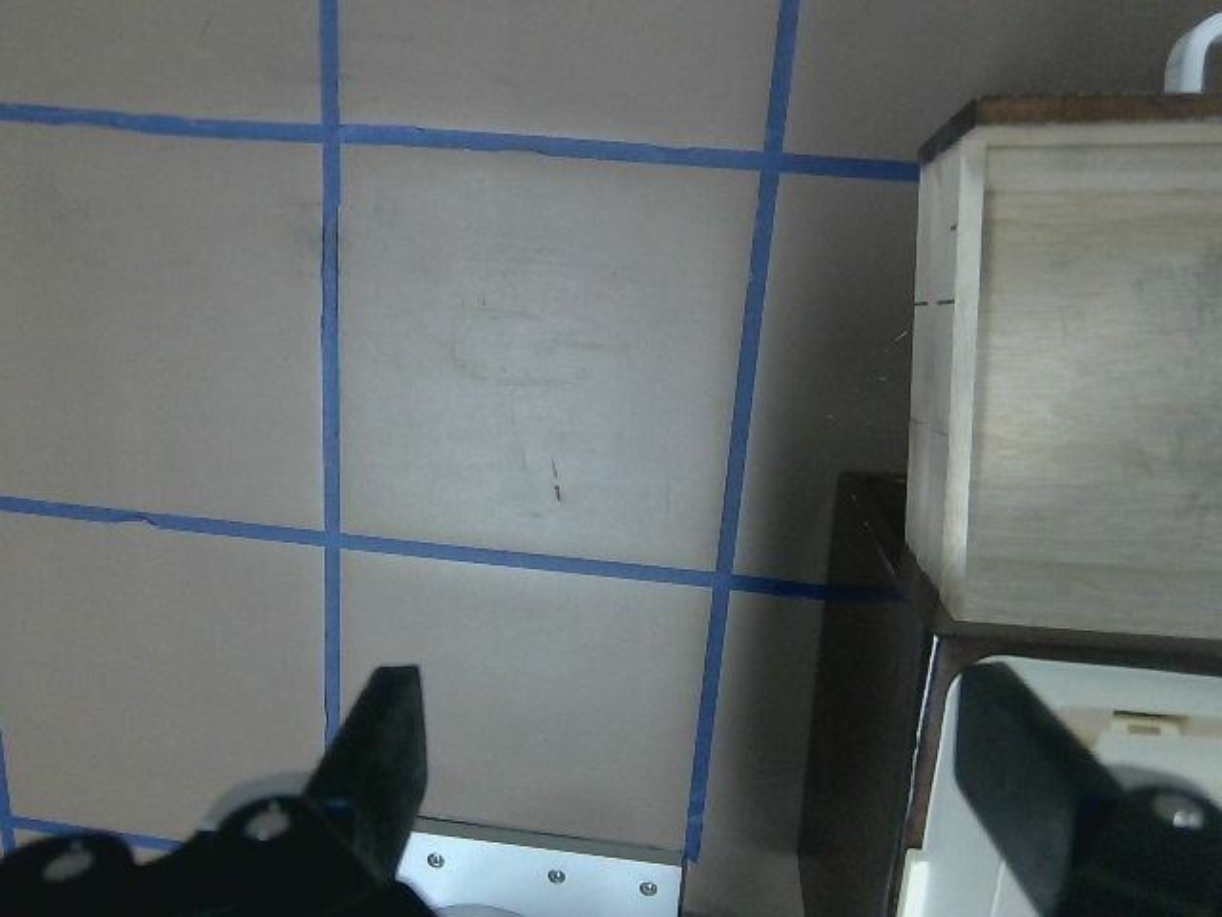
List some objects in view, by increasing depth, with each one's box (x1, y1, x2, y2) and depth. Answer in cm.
wooden box: [907, 96, 1222, 638], 36.8 cm
white metal plate: [399, 820, 682, 917], 57.5 cm

